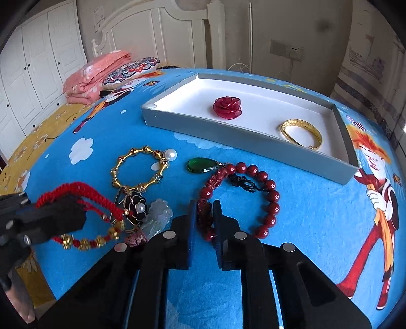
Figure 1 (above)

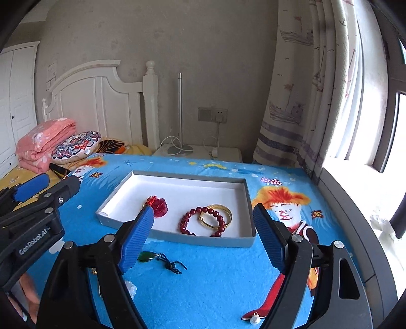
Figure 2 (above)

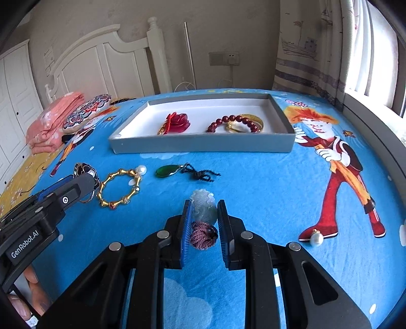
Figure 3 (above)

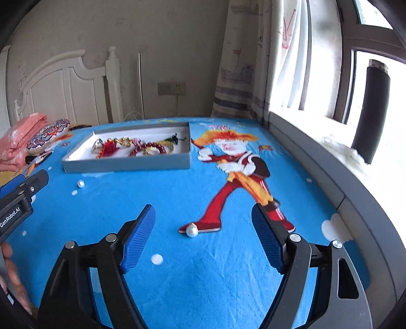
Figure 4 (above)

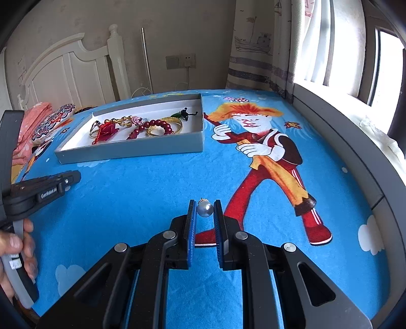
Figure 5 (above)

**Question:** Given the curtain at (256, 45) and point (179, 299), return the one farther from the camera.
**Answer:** curtain at (256, 45)

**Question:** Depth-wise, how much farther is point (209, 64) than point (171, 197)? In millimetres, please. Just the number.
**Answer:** 625

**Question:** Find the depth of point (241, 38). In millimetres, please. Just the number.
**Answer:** 462

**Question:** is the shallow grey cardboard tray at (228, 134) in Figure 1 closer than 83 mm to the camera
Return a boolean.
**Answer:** false

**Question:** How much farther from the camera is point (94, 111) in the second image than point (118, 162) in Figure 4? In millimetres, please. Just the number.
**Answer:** 692

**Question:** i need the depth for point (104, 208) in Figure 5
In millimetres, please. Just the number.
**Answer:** 156

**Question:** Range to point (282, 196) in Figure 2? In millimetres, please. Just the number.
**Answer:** 360

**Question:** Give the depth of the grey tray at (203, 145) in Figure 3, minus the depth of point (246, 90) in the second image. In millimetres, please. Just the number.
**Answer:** -615

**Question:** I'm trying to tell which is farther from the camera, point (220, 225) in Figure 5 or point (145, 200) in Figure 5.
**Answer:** point (145, 200) in Figure 5

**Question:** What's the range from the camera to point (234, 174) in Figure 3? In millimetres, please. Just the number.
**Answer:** 190

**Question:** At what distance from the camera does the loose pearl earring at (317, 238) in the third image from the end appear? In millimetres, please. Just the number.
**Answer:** 106

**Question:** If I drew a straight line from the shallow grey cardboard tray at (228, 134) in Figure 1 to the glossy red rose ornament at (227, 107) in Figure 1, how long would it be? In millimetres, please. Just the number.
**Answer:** 64

